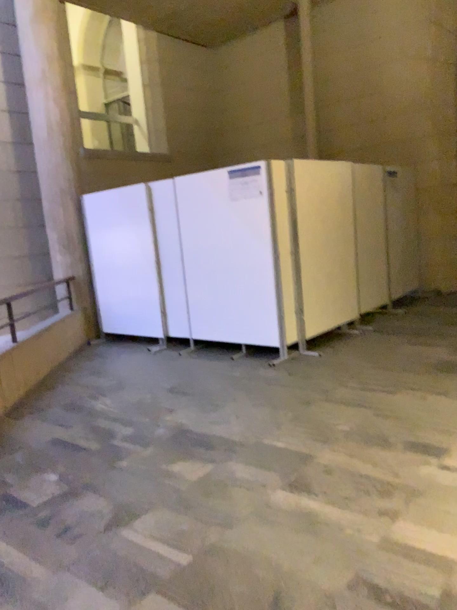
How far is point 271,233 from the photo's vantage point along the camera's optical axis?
190 inches

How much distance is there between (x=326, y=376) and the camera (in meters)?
4.52

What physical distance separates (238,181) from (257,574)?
3.72 m

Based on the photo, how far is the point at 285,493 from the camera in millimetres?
2604

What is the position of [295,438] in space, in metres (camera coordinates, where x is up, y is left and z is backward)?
(-0.90, -0.44, -3.27)

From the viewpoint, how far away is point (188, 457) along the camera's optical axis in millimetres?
3146

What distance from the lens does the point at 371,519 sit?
2.30 metres

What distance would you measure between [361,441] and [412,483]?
1.86 feet

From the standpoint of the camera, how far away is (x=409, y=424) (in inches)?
131

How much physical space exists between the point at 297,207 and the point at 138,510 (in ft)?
10.7

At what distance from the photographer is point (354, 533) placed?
2.20 meters

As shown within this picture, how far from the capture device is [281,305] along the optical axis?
16.2ft

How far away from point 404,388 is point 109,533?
2.58m

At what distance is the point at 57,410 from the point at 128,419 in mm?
751

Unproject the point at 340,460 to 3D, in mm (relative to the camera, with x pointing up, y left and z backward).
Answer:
(-926, -648, -2912)

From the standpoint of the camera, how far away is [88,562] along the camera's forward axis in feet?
7.18

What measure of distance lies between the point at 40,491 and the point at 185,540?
108 centimetres

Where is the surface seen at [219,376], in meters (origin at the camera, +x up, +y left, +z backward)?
(-0.74, 0.08, -4.80)
